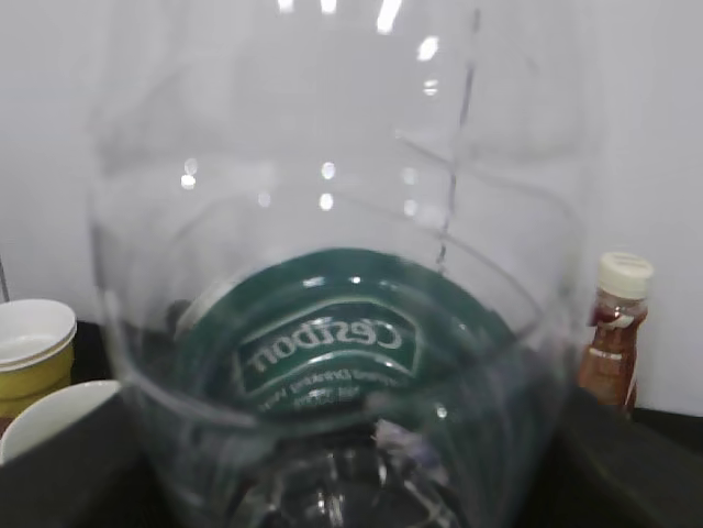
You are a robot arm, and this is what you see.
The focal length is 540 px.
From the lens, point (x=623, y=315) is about 32.0 centimetres away.
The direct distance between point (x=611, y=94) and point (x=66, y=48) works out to 37.5 centimetres.
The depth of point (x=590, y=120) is 35.1 centimetres.
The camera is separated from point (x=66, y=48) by 39.3 centimetres.
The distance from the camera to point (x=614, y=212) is 36.3 centimetres.
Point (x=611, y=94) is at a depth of 33.8 centimetres.
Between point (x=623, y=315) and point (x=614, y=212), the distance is 7.8 centimetres.
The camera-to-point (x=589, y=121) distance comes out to 35.2 centimetres.
